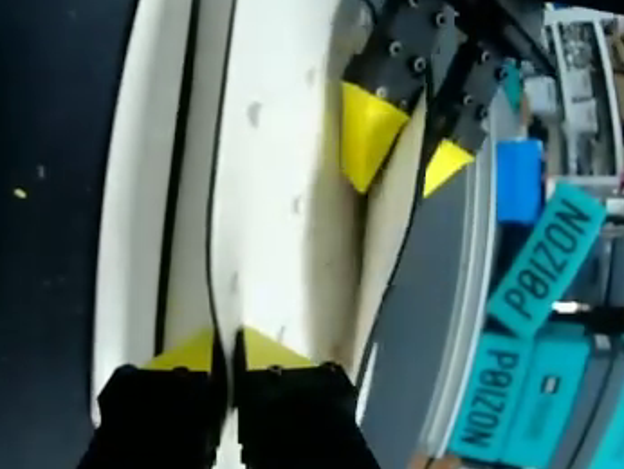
* **farther from viewpoint pixel (80, 327) vs pixel (536, 260):** Pixel (536, 260)
* **pixel (489, 401) distance to camera:** 0.86 m
* **pixel (6, 22)-pixel (413, 278) closer to camera:** Pixel (6, 22)
* **depth of pixel (45, 152):** 0.10 m
